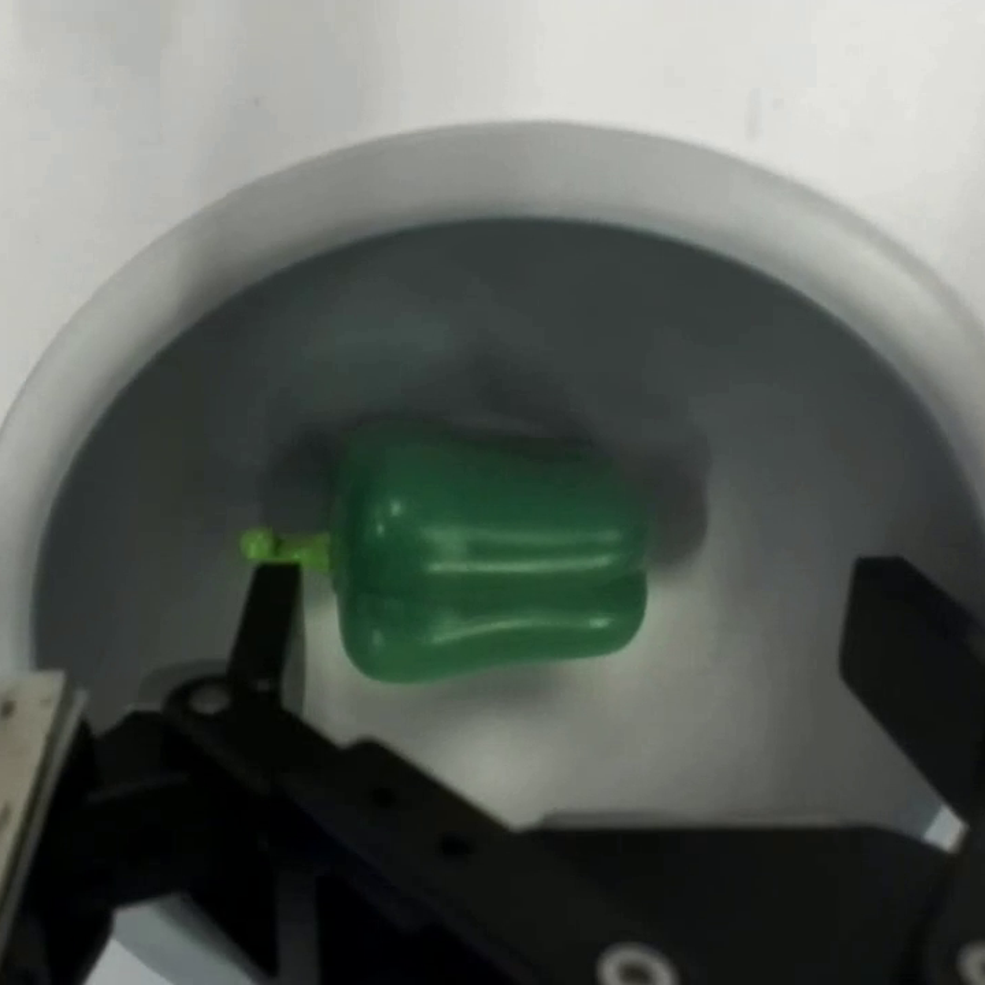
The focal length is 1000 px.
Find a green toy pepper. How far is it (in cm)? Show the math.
Position in the image: (491, 554)
Edges: (244, 555), (643, 555)
Apparent span = 643 - 244 = 399 px
True span ≈ 5.9 cm
Depth = focal length · true span / apparent span = 1000 · 5.9 / 399 = 14.8 cm
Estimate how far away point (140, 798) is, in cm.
11.1
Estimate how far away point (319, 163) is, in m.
0.12
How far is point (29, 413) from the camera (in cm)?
13.6
